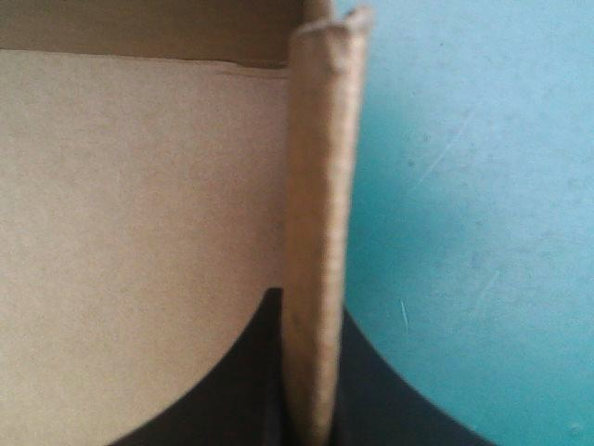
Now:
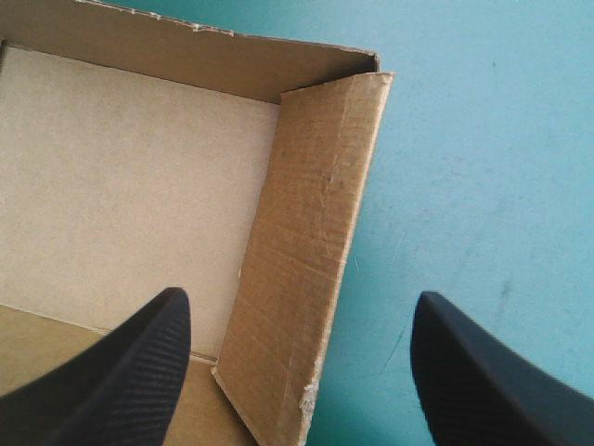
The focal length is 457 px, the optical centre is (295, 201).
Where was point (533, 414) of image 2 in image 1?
on the gripper
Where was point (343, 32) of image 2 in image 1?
out of view
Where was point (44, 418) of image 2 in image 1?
on the gripper
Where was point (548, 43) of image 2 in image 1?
out of view
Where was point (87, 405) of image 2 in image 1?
on the gripper
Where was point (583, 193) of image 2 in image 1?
out of view
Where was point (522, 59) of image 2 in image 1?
out of view
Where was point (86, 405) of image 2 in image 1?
on the gripper
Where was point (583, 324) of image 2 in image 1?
out of view
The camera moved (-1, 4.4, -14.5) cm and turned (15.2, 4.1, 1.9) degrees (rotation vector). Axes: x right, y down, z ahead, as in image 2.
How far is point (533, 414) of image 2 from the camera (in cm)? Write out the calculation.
Same point in image 1: it moves with the camera, so can't triangulate
Estimated depth: about 6.8 cm
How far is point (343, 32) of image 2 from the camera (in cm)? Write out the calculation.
Same point in image 1: out of view, so can't triangulate
Estimated depth: about 31.0 cm
